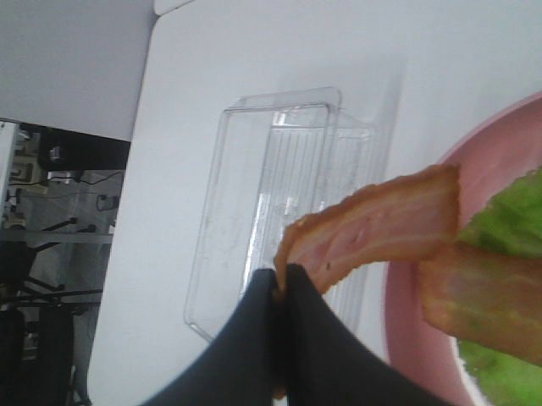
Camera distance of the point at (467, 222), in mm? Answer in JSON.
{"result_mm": 214}

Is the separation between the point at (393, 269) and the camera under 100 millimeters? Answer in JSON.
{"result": false}

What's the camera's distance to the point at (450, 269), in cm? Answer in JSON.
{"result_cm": 20.4}

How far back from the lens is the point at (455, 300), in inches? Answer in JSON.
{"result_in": 7.9}

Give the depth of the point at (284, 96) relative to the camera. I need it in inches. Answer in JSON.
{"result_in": 11.8}

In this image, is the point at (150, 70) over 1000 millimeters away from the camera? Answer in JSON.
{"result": false}

